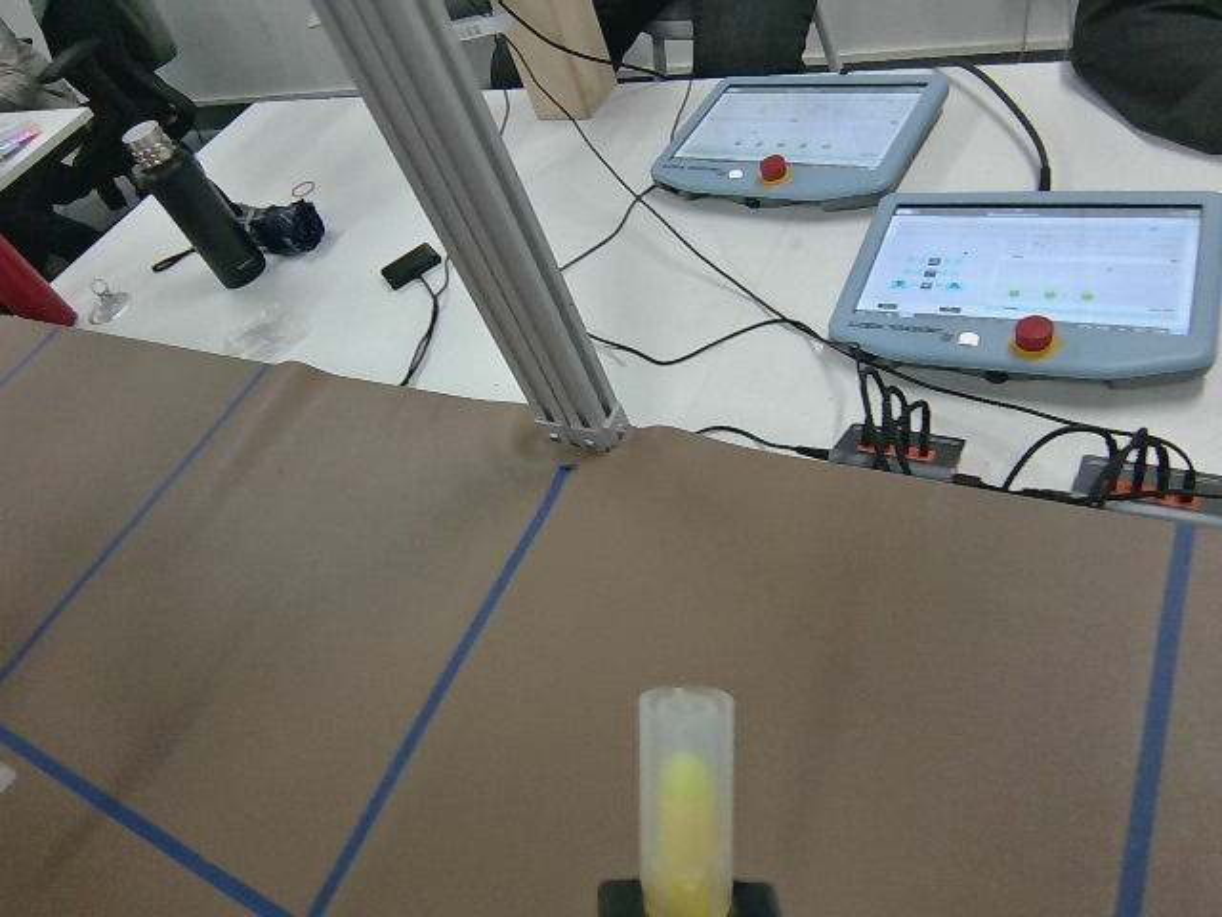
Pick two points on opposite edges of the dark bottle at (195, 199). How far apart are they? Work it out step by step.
Actual span ≈ 6.8 cm
Edges: (174, 219), (213, 185)
Apparent span = √((213 − 174)² + (219 − 185)²) = 52 px
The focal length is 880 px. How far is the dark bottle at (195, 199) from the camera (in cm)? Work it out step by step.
Depth = focal length × actual span / apparent span = 880 × 6.8 / 52 = 115.1 cm
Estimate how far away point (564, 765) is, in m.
0.530
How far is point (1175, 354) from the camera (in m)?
0.666
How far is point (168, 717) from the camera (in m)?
0.647
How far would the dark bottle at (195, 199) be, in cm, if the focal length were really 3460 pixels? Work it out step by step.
Depth = focal length × actual span / apparent span = 3460 × 6.8 / 52 = 452.5 cm
